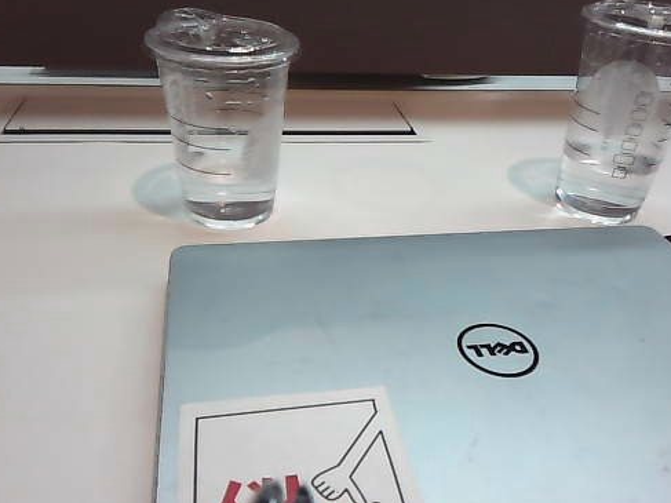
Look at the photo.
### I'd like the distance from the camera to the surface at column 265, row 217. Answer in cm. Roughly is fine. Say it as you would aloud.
forty-five centimetres

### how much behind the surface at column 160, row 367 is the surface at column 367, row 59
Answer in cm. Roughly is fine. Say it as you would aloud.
thirty-eight centimetres

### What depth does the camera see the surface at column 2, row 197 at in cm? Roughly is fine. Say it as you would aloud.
forty-five centimetres

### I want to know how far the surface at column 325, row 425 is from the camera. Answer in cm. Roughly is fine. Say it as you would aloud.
twenty-six centimetres

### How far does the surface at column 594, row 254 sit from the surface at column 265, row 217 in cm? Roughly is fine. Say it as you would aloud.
twenty-two centimetres

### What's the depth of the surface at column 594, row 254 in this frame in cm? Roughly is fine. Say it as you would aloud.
forty centimetres

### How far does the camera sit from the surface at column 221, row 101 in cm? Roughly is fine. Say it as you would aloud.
thirty-eight centimetres

